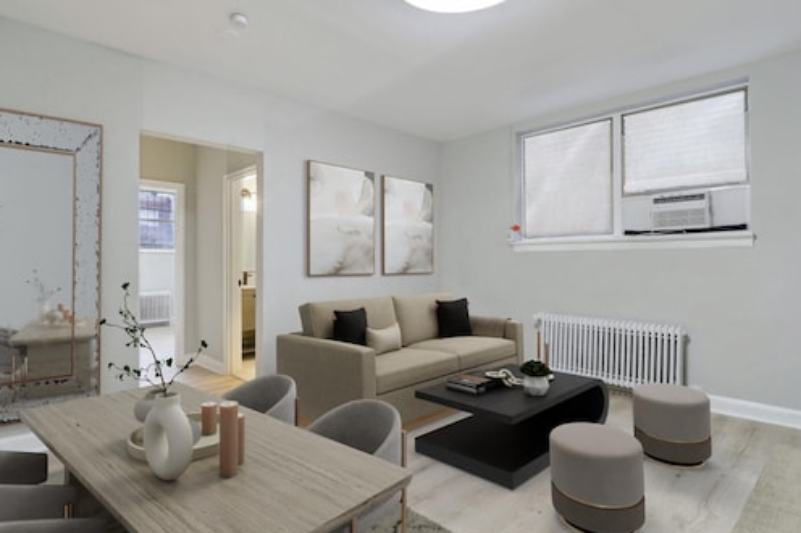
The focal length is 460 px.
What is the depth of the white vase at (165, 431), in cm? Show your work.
Edge pixels: (167, 393), (170, 481)
True span ≈ 24.9 cm
Span in pixels = √((170 − 167)² + (481 − 393)²) = 88 px
Distance from the camera = focal length × true span / span in pixels = 460 × 24.9 / 88 = 130.2 cm
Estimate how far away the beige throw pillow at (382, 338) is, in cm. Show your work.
Edge pixels: (366, 342), (401, 336)
True span ≈ 28.9 cm
Span in pixels = √((401 − 366)² + (342 − 336)²) = 36 px
Distance from the camera = focal length × true span / span in pixels = 460 × 28.9 / 36 = 369.3 cm
